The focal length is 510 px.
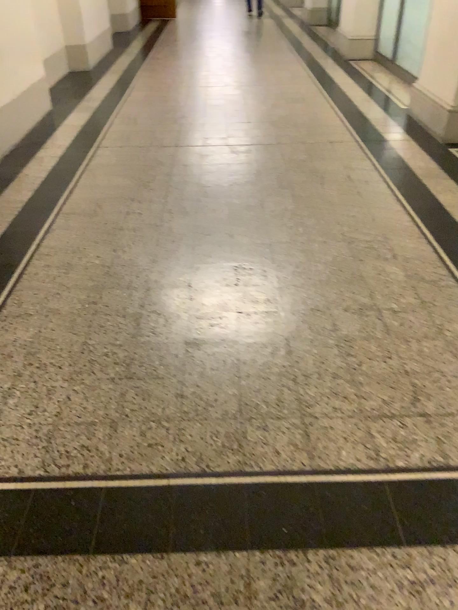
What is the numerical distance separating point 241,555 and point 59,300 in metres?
1.38

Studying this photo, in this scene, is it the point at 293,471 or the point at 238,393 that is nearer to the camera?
the point at 293,471

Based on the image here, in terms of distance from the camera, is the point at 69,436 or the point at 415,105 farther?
the point at 415,105

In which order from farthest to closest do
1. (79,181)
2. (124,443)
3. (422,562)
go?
(79,181) → (124,443) → (422,562)

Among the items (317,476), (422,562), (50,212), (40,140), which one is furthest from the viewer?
(40,140)

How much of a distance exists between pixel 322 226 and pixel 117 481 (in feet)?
5.96

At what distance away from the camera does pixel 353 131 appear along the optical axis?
13.9ft

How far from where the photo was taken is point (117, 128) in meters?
4.35

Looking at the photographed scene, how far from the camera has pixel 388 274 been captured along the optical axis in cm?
237

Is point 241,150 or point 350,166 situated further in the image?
point 241,150

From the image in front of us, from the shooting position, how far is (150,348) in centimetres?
195

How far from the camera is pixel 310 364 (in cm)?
187

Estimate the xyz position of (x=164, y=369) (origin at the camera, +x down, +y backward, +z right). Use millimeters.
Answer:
(259, -1849, -232)

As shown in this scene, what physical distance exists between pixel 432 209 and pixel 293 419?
1835mm

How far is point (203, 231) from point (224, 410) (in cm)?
131

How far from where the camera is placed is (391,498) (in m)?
1.41

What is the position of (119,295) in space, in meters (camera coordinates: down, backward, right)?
(-0.01, -2.25, -0.48)

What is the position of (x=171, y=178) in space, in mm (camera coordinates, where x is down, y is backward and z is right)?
(-803, -3393, -377)

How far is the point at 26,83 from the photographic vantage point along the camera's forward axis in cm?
409

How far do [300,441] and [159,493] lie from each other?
457 millimetres

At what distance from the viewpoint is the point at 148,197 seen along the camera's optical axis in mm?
3135

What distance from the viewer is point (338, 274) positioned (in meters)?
2.37

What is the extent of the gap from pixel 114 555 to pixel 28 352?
0.91 meters
